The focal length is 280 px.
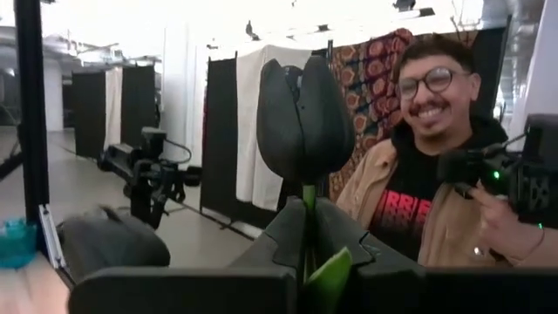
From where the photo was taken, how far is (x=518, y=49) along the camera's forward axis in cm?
294.9

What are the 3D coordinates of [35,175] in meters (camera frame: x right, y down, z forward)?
(-0.552, 0.036, 0.626)

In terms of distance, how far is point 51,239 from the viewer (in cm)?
62.2

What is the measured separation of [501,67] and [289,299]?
182.0 cm

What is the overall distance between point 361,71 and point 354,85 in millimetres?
98

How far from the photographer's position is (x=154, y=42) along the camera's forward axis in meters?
4.313

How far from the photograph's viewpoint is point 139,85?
388.1cm

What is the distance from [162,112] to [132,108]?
44.2 cm

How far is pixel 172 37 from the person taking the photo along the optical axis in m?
4.131

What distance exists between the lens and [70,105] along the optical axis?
4.815 meters

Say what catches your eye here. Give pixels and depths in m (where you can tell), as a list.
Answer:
- person [427,187]
- black flower [303,117]: 0.100 m

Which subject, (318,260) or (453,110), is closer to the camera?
(318,260)

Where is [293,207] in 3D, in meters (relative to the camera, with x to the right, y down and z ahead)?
(0.004, 0.016, 0.095)

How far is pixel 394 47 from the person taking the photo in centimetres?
167.9

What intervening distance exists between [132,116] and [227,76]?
2.131 meters

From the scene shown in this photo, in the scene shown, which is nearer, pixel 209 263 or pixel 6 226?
pixel 6 226

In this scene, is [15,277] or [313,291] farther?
[15,277]

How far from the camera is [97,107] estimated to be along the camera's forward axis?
481.0 centimetres
